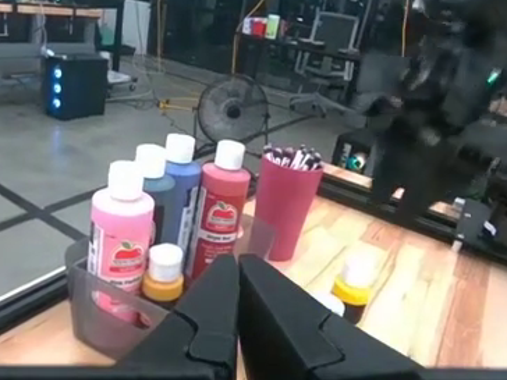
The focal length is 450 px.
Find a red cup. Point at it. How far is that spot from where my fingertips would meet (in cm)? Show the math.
Where the fingertips would meet: at (245, 268), depth ~ 11.0 cm
Red cup: at (287, 202), depth ~ 54.0 cm
Ahead = object depth - fingertip depth = 54.0 - 11.0 = 43.0 cm
Right of the fingertips ~ 9.1 cm
Down from the fingertips ~ -0.3 cm
Total distance = sqrt(ahead**2 + right**2 + down**2) = sqrt(43.0**2 + 9.1**2 + (-0.3)**2) = 44.0 cm
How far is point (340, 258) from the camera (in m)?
0.61
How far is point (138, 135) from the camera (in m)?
3.57
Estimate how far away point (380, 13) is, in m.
4.32
